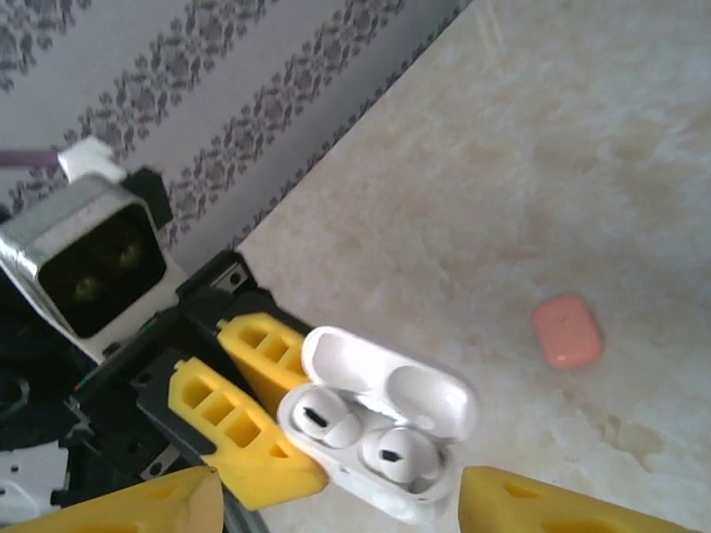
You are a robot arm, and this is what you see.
<question>wondering how long the white earbud at (x=322, y=417) is</question>
<answer>0.8 inches</answer>
<question>Hey, how wide's the white earbud at (x=322, y=417)?</question>
<answer>0.6 inches</answer>
<question>Judging by the image, how wide do you think the white charging case at (x=394, y=387) is?
A. 1.0 inches
B. 4.8 inches
C. 0.5 inches
D. 2.2 inches</question>
<answer>D</answer>
<question>What's the camera's distance to the white earbud at (x=322, y=417)?
A. 11.5 inches
B. 5.9 inches</question>
<answer>B</answer>
